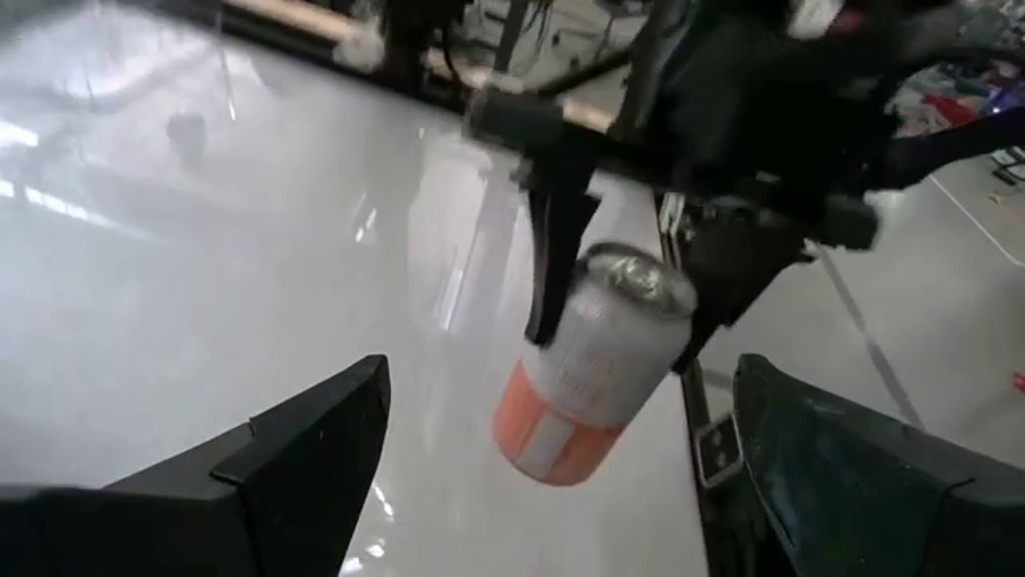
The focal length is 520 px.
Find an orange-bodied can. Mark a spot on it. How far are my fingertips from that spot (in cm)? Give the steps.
Where the fingertips would meet: pixel (564, 384), depth ≈ 11.0 cm
Orange-bodied can: pixel (591, 385), depth ≈ 22.9 cm
Forward = object depth - fingertip depth = 22.9 - 11.0 = 11.9 cm
Right of the fingertips ≈ 2.3 cm
Down from the fingertips ≈ 2.1 cm
Straight-line distance = √(forward² + right² + down²) = √(11.9² + 2.3² + 2.1²) = 12.3 cm
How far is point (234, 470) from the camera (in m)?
0.06
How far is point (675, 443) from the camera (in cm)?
41.6
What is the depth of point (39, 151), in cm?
41.7
